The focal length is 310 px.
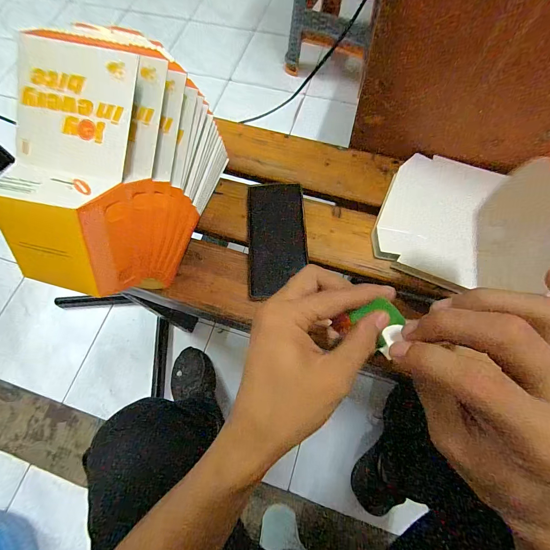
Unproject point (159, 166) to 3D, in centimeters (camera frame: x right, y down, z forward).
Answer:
(-12.4, -11.6, 32.8)

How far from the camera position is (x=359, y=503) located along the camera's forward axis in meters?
0.650

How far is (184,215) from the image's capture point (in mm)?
370

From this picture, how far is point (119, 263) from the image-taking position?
0.953 feet

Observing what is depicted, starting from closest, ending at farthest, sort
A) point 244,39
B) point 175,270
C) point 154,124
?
point 154,124, point 175,270, point 244,39

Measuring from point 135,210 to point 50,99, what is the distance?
117 mm

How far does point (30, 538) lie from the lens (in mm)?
661

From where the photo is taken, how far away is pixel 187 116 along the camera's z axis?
0.337m

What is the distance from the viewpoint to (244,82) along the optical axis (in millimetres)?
1231

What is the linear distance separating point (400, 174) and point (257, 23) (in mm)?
1400

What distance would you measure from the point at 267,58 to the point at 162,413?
4.611 feet

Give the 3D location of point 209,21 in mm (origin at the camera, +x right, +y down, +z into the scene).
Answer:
(-304, -1177, 1426)

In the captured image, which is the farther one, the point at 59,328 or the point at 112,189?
the point at 59,328

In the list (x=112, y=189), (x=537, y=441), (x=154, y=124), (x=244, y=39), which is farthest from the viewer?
(x=244, y=39)

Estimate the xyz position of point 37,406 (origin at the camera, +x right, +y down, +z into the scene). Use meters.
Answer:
(-0.616, 0.343, 0.797)

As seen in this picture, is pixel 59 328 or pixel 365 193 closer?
pixel 365 193

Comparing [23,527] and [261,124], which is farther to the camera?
[261,124]

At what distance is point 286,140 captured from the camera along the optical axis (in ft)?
1.571

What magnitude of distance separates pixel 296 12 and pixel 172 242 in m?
1.138

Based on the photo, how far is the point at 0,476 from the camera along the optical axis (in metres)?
0.741

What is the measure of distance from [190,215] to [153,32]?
1438mm

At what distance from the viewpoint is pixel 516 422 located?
0.120 metres

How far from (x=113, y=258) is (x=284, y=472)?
660mm
